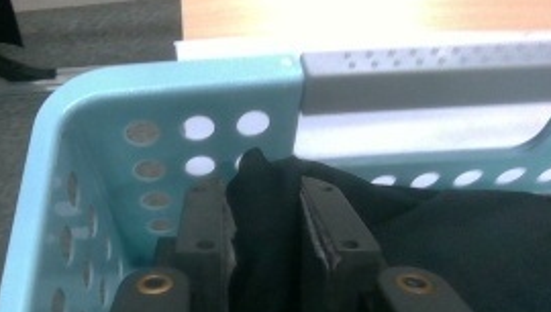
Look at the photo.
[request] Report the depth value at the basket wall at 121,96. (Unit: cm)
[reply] 11.0
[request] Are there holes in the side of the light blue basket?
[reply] Yes, the basket's side has rows of holes in it.
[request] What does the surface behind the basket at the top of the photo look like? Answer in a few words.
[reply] A light wood-coloured surface
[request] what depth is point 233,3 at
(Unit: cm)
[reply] 31.2
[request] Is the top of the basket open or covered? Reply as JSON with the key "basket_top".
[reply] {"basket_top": "open"}
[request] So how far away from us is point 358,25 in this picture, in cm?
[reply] 31.2
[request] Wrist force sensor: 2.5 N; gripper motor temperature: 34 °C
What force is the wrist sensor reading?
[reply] The wrist force sensor is reading 2.5 N.
